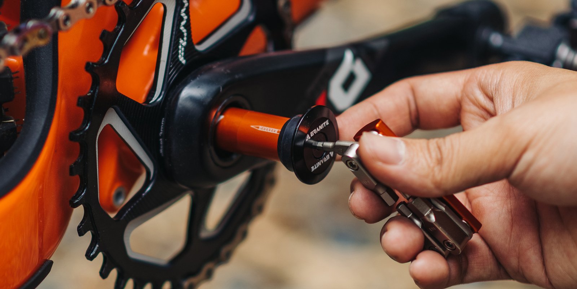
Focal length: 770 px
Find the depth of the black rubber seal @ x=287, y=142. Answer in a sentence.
I'd estimate 30.0 cm.

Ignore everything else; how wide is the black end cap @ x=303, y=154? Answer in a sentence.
I'd put it at 3.1 cm.

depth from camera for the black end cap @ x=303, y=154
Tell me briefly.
Roughly 30.2 cm from the viewpoint.

